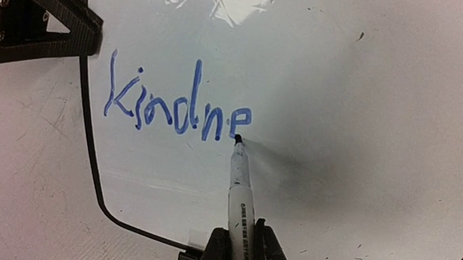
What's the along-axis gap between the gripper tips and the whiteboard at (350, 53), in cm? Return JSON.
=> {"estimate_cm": 4.6}
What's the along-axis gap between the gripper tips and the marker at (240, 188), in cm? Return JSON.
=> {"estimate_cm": 1.6}
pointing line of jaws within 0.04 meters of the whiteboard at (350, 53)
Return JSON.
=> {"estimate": false}
